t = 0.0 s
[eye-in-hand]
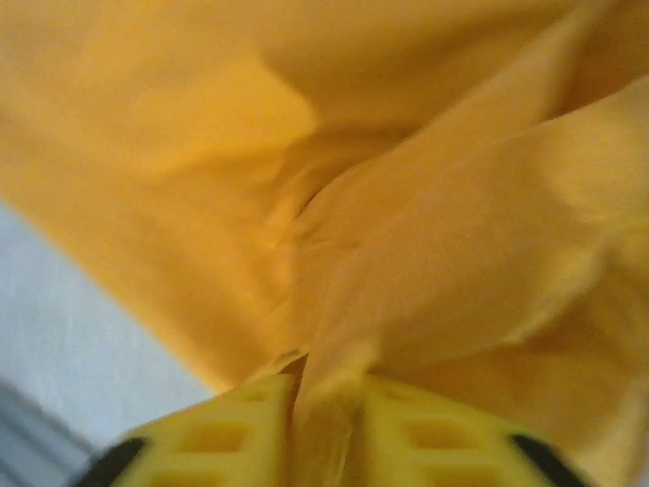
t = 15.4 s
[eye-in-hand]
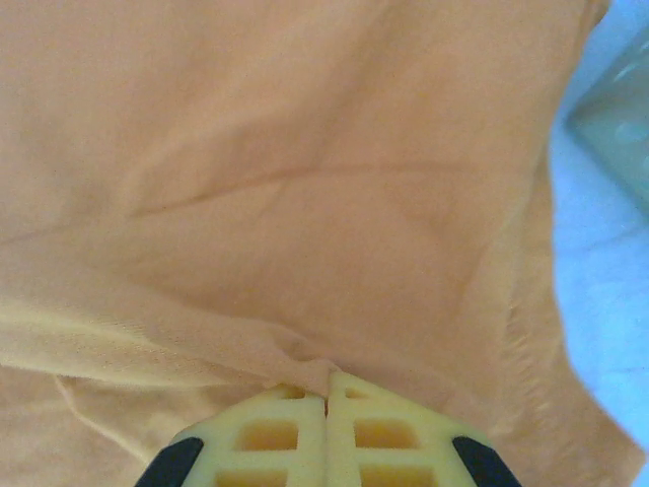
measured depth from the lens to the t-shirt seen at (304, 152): 14 cm
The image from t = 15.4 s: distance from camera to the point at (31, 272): 12 cm
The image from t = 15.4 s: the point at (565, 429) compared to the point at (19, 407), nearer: The point at (19, 407)
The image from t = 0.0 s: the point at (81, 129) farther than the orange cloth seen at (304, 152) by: 5 cm
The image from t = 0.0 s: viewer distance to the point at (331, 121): 18 cm
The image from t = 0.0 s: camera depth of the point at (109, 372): 25 cm
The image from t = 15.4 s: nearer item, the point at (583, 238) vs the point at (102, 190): The point at (102, 190)
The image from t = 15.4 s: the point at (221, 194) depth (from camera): 14 cm
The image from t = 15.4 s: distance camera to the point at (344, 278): 14 cm
